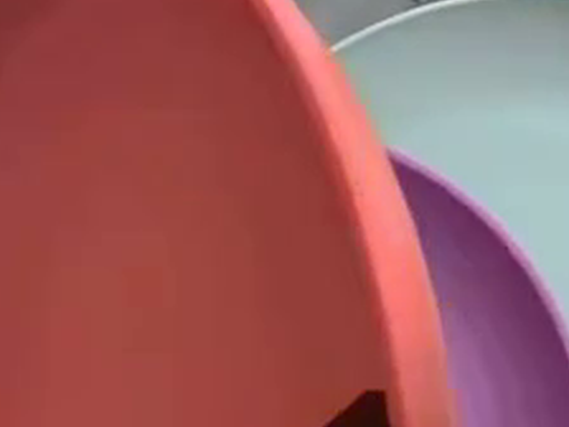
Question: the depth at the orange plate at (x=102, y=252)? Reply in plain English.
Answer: The orange plate at (x=102, y=252) lies at roughly 187 millimetres from the camera.

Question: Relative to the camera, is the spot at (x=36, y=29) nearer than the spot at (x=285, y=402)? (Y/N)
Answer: N

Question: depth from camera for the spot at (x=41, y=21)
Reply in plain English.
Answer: From the viewpoint of this photo, the spot at (x=41, y=21) is 183 millimetres away.

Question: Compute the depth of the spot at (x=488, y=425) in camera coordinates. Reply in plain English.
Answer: The spot at (x=488, y=425) lies at roughly 216 millimetres from the camera.

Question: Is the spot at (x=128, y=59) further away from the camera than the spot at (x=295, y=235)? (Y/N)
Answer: Y

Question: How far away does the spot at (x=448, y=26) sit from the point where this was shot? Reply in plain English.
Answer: The camera depth at the spot at (x=448, y=26) is 282 millimetres.

